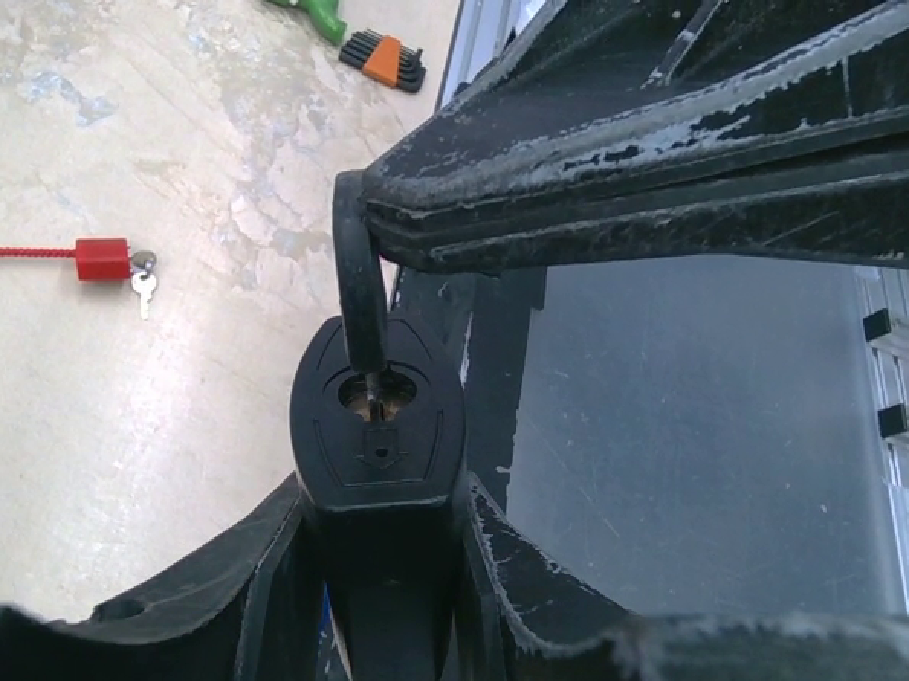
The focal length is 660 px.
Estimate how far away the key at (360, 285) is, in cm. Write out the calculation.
Actual span ≈ 3.0 cm
Endpoints: (348, 171), (370, 373)
Apparent span = √((370 - 348)² + (373 - 171)²) = 203 px
Depth = focal length · actual span / apparent span = 660 · 3.0 / 203 = 9.8 cm
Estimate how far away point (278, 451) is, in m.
0.430
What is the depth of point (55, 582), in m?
0.357
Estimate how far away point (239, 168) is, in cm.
50.0
